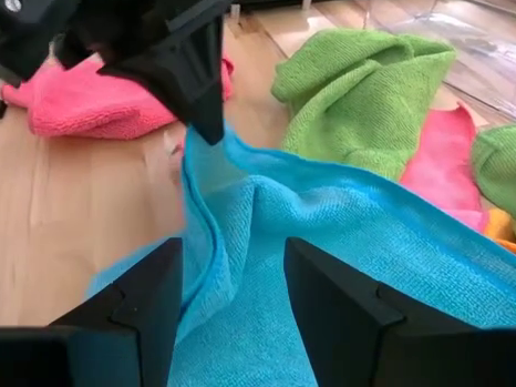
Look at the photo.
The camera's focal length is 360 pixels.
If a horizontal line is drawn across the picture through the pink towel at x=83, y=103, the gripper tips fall below it.
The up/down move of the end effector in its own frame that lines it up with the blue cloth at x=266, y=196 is 2.1 cm down.
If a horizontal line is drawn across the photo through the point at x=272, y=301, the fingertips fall above it.
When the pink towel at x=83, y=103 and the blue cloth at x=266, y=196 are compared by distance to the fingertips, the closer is the blue cloth.
